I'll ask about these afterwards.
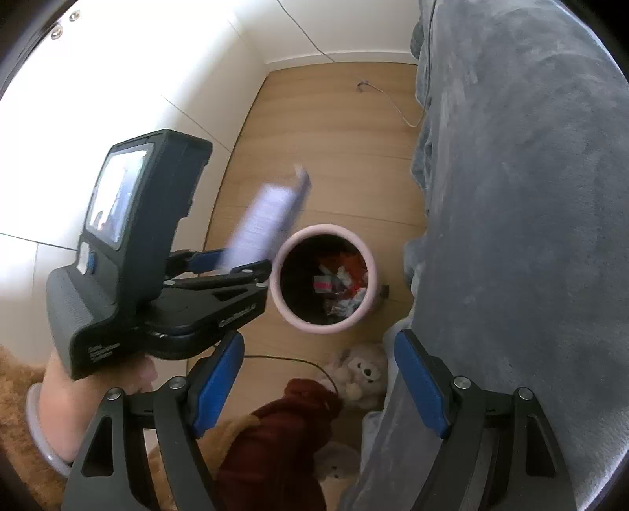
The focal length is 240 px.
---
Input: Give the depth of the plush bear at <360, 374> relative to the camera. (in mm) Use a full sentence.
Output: In camera coordinates, the plush bear at <360, 374> has a depth of 482 millimetres.
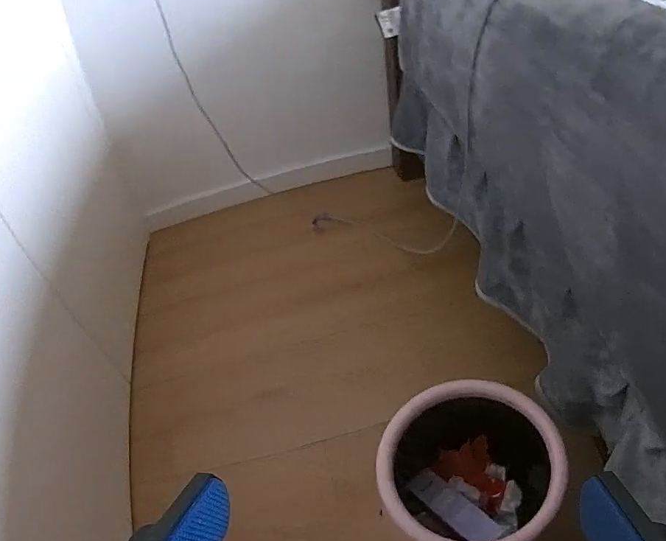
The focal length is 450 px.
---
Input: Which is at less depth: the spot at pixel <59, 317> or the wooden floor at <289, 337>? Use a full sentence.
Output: Of the spot at pixel <59, 317> and the wooden floor at <289, 337>, the camera is closer to the spot at pixel <59, 317>.
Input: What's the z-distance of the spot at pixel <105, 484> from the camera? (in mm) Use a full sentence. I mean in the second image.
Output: By my estimate, the spot at pixel <105, 484> is 547 millimetres from the camera.
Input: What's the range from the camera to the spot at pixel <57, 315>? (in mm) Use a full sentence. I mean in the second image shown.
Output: The range from the camera to the spot at pixel <57, 315> is 580 millimetres.
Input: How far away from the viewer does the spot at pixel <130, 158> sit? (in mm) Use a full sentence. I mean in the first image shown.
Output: The spot at pixel <130, 158> has a depth from the camera of 79 millimetres.
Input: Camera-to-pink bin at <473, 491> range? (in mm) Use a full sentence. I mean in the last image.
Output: The distance from the camera to the pink bin at <473, 491> is 462 millimetres.
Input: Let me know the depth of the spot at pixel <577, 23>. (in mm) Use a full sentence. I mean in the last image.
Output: The spot at pixel <577, 23> appears at a camera distance of 315 millimetres.
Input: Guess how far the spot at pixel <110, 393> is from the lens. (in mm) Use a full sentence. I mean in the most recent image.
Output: The camera sees the spot at pixel <110, 393> at a depth of 667 millimetres.
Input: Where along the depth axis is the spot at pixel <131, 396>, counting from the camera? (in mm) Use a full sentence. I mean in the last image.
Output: The distance between the lens and the spot at pixel <131, 396> is 740 millimetres.
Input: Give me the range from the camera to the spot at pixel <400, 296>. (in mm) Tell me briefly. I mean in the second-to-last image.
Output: The spot at pixel <400, 296> sits 542 millimetres from the camera.
